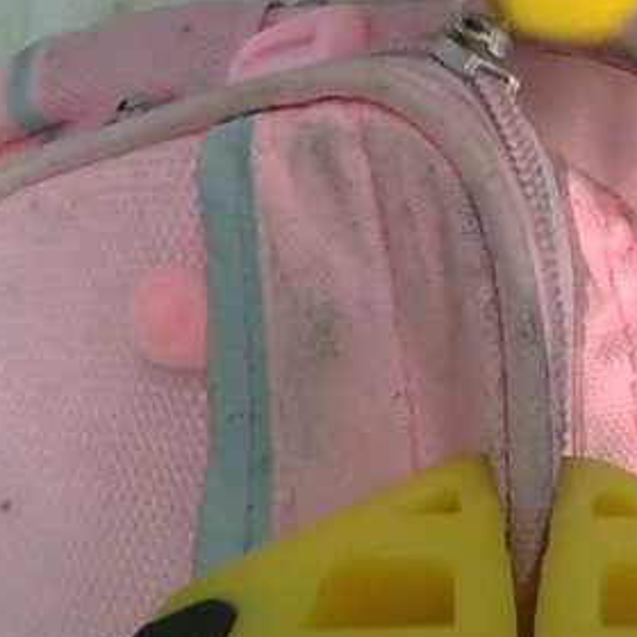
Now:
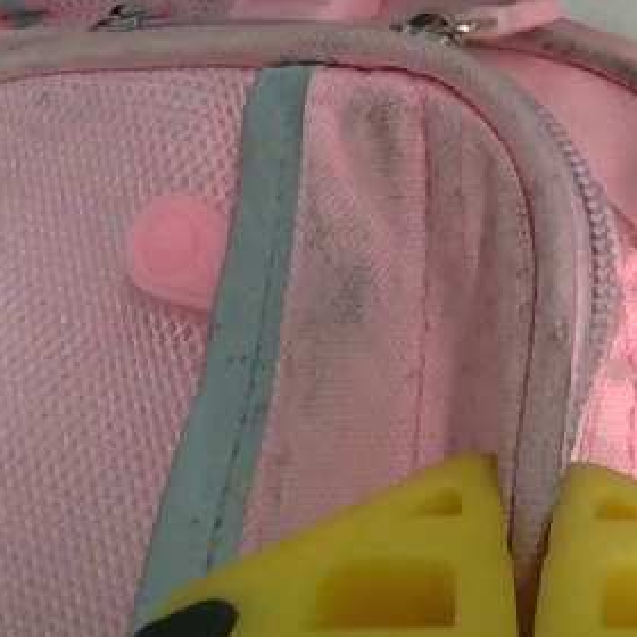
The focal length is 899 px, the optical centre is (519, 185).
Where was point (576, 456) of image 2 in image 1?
moved
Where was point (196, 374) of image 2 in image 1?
moved
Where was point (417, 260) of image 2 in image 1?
moved
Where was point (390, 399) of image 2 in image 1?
moved
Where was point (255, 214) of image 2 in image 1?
moved
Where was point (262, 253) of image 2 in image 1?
moved
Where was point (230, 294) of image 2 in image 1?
moved
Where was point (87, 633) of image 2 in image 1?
out of view
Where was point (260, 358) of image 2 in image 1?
moved
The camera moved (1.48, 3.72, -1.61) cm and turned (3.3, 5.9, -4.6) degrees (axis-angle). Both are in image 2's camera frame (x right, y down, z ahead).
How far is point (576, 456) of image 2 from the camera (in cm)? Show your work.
Same point in image 1: it moved, so can't triangulate
Depth by eye ~ 10.3 cm
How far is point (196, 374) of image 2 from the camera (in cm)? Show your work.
Same point in image 1: it moved, so can't triangulate
Depth by eye ~ 11.6 cm
